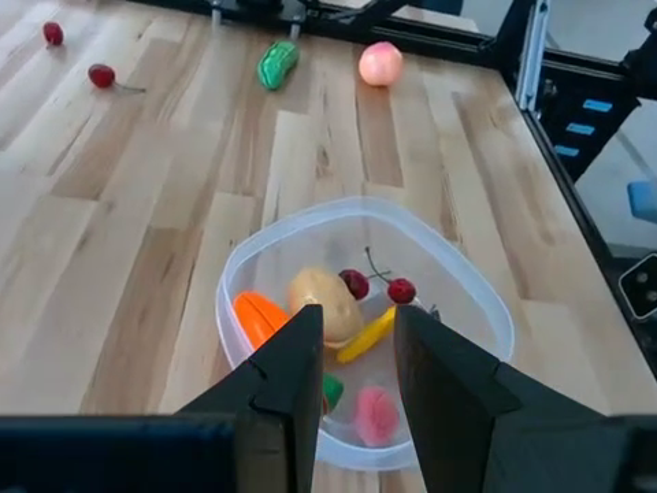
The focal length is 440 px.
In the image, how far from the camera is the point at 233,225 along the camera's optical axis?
1.210ft

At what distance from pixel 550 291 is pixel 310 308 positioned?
1.148ft

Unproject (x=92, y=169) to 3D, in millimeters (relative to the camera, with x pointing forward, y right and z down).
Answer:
(380, -204, -67)

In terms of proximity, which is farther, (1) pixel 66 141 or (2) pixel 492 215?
(2) pixel 492 215

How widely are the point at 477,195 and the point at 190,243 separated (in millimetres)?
292

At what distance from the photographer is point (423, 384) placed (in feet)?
0.275

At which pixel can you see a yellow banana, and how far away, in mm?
[367, 333], 305 mm

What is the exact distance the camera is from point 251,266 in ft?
1.122

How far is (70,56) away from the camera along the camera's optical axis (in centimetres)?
49.0

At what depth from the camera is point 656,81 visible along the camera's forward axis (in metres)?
0.738

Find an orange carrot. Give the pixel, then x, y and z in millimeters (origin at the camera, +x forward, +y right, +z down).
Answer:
[258, 315], at (275, -44, 43)

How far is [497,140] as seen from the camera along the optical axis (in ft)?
1.798

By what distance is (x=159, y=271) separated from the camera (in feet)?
1.066

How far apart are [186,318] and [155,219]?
0.321 ft

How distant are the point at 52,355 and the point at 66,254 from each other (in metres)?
0.082

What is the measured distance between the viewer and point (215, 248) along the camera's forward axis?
0.349m

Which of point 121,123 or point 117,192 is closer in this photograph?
point 117,192

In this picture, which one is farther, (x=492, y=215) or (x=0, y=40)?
(x=0, y=40)

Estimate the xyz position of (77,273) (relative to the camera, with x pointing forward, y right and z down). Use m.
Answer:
(0.311, -0.178, 0.019)
